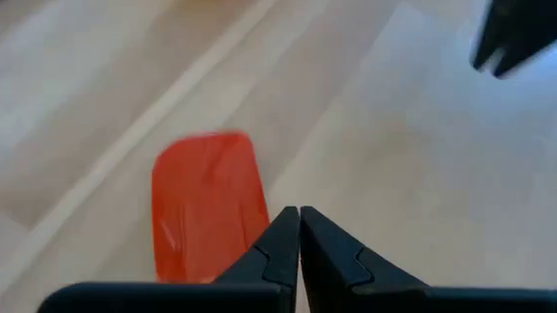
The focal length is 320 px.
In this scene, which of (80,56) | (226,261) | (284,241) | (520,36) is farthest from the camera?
(80,56)

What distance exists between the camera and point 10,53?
0.209 m

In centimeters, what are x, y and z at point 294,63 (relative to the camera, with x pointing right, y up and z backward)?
(1.1, 6.7, -23.3)

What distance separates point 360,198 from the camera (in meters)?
0.198

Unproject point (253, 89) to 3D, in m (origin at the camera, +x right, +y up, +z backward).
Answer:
(-0.017, 0.046, -0.221)

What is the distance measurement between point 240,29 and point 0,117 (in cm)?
16.8

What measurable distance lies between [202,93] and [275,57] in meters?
0.060

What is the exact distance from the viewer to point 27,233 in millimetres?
167

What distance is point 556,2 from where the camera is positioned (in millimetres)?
175

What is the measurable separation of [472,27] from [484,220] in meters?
0.164

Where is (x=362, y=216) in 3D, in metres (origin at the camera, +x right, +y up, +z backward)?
(0.050, -0.036, -0.194)

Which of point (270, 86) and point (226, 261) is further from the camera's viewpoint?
point (270, 86)

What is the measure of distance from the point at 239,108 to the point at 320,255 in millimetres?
153

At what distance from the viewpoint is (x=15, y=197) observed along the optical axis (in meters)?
0.174

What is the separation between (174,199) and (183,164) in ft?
0.070

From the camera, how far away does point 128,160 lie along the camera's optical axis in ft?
0.624

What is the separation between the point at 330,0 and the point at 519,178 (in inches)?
7.49

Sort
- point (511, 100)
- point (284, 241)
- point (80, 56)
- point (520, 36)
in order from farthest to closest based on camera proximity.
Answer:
point (511, 100)
point (80, 56)
point (520, 36)
point (284, 241)

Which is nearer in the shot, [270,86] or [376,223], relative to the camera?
[376,223]

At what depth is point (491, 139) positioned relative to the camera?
0.743 feet

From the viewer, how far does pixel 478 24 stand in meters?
0.270

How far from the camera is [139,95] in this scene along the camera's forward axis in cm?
20.8
